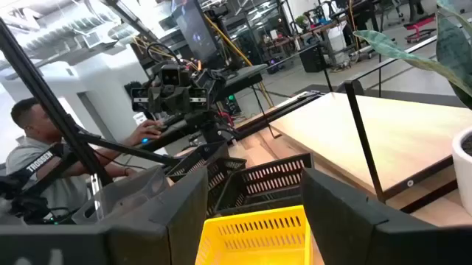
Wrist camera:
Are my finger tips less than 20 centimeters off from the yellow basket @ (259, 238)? no
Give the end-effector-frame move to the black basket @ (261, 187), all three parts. I'd say 3.8 centimeters right, 18.7 centimeters down and 27.5 centimeters forward.
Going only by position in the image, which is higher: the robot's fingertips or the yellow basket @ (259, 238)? The robot's fingertips are higher in the image.
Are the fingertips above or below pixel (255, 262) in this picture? The fingertips appear above pixel (255, 262) in the picture.
